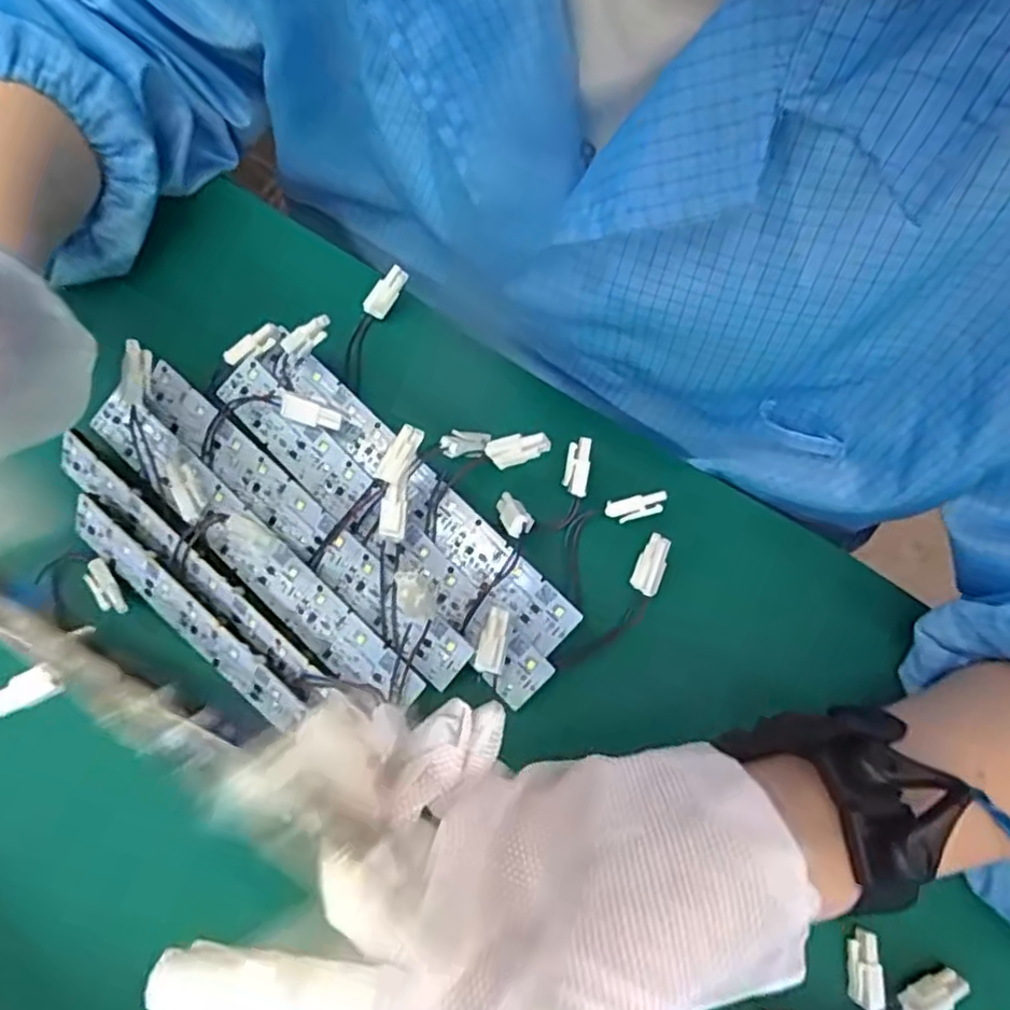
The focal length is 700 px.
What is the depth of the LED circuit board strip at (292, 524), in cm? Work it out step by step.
Edges: (153, 379), (457, 673)
Real size ≈ 18.0 cm
Apparent size = √((457 - 153)² + (673 - 379)²) = 423 px
Depth = focal length × real size / apparent size = 700 × 18.0 / 423 = 29.8 cm
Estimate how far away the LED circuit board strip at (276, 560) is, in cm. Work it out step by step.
Edges: (115, 392), (414, 702)
Real size ≈ 18.3 cm
Apparent size = √((414 - 115)² + (702 - 392)²) = 431 px
Depth = focal length × real size / apparent size = 700 × 18.3 / 431 = 29.7 cm
